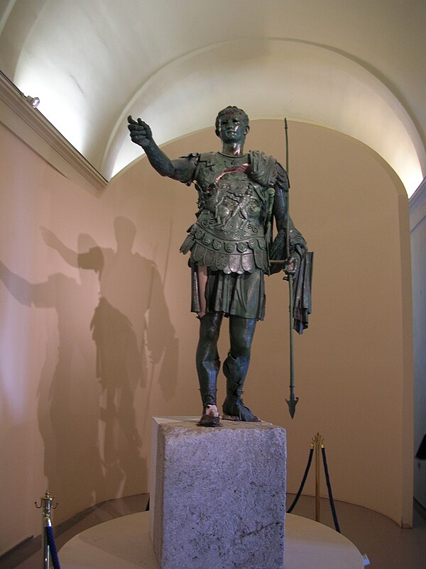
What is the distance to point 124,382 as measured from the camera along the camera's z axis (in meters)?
5.10

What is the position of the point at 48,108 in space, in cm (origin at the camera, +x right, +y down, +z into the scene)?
(-132, -141, 449)

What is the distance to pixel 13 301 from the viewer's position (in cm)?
384

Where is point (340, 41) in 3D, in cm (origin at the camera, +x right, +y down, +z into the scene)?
(109, -208, 478)

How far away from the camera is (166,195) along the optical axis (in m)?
5.56

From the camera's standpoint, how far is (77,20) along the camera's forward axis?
4293mm

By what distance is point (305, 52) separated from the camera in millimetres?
5027

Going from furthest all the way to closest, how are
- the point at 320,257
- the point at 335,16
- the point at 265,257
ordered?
1. the point at 320,257
2. the point at 335,16
3. the point at 265,257

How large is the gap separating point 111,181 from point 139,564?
351 cm

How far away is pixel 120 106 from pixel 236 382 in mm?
3143

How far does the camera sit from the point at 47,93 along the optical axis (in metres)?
4.41

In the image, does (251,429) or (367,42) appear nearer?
(251,429)

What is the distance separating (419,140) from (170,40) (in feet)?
7.75

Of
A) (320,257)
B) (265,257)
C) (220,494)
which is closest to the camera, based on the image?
(220,494)

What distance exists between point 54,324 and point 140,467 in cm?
165

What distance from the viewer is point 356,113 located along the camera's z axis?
551 centimetres

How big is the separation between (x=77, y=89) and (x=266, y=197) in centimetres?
231

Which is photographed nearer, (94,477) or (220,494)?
(220,494)

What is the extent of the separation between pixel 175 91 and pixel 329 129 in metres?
1.55

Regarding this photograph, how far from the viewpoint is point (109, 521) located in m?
3.50

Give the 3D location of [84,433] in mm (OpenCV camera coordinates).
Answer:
(-1080, 1260, 4719)

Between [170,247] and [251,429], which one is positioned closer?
[251,429]

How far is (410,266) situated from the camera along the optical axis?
15.6 ft
